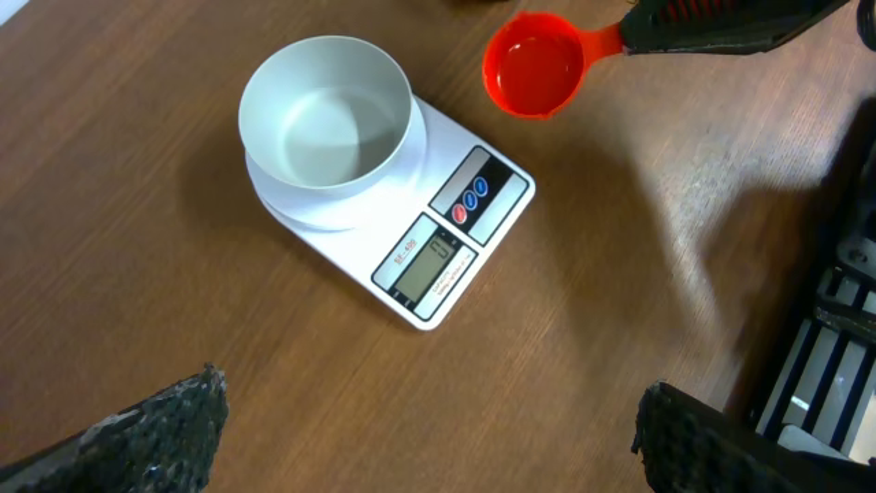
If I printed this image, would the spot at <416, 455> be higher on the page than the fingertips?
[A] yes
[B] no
B
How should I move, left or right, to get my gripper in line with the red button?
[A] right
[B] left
A
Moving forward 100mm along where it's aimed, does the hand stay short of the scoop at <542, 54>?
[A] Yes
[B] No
A
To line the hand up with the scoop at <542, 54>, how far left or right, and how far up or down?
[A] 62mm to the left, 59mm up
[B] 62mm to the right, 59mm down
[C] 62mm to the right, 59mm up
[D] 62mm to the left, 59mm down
C
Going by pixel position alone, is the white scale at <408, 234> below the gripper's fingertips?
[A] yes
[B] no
B
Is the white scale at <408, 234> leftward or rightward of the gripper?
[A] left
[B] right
A
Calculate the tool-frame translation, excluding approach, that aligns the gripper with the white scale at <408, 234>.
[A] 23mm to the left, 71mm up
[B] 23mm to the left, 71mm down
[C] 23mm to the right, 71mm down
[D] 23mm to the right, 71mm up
B
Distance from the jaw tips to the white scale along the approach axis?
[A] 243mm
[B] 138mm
A
